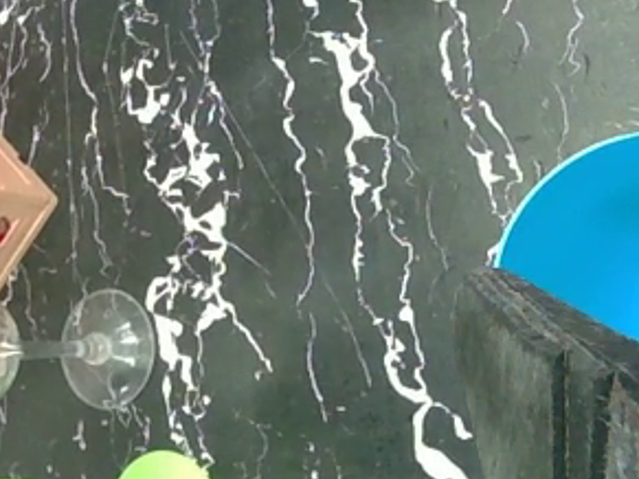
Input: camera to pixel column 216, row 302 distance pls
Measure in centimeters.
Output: 47.0 cm.
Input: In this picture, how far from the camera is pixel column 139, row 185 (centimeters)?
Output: 50.2 cm.
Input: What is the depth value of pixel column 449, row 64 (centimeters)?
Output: 42.4 cm.
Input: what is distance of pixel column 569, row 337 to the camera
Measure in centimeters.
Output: 11.0 cm.
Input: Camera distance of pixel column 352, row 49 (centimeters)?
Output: 44.8 cm.
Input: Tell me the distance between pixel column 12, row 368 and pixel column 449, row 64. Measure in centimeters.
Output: 25.4 cm.
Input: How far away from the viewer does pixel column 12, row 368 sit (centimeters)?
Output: 39.9 cm.
